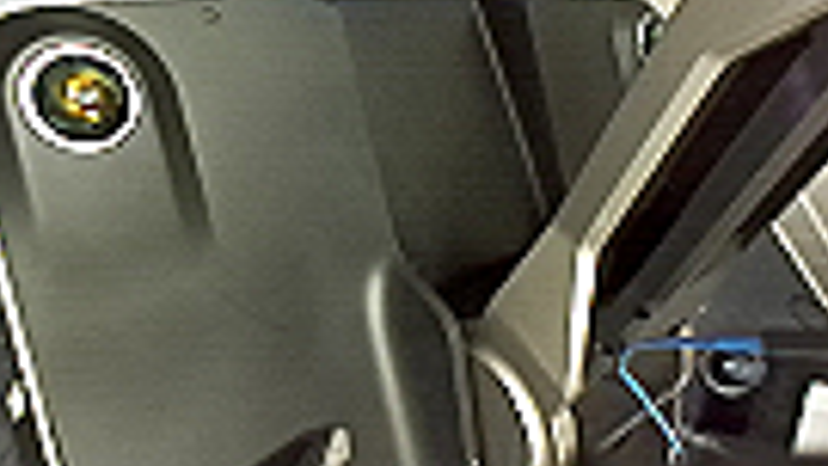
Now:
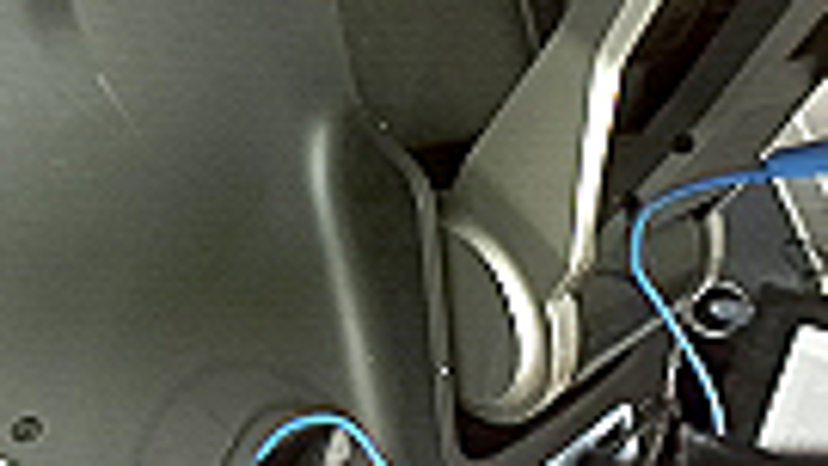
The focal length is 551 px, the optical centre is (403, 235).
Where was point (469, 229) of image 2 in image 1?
[489, 355]
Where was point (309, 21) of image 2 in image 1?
[364, 203]
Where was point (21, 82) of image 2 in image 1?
[180, 280]
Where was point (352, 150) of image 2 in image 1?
[398, 297]
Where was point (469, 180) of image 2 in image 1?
[491, 320]
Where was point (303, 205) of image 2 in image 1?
[363, 340]
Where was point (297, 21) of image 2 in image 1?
[355, 205]
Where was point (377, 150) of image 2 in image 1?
[415, 295]
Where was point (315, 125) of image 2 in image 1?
[370, 279]
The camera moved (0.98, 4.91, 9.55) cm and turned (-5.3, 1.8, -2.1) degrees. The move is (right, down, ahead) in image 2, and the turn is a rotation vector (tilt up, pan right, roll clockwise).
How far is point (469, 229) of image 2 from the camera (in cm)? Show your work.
Same point in image 1: (489, 355)
Lens distortion: small
Corrected for the turn = (489, 355) rotated by (5.3, -1.8, 2.1) degrees = (467, 305)
Disparity in y = 305 − 229 = 76 px
Pixels from centre = 305 − 235 = 70 px
Depth = (focal length × move down − pixels from centre × move ahead) ÷ disparity = (551 × 4.91 − 70 × 9.55) ÷ 76 = (2705.41 − 668.5) ÷ 76 = 2036.91 ÷ 76 = 26.8 cm
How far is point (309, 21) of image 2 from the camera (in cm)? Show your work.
Same point in image 1: (364, 203)
Lens distortion: small
Corrected for the turn = (364, 203) rotated by (5.3, -1.8, 2.1) degrees = (348, 150)
Disparity in y = 150 − 21 = 129 px
Pixels from centre = 150 − 235 = -85 px
Depth = (focal length × move down − pixels from centre × move ahead) ÷ disparity = (551 × 4.91 − (-85) × 9.55) ÷ 129 = (2705.41 − (-811.75)) ÷ 129 = 3517.16 ÷ 129 = 27.3 cm
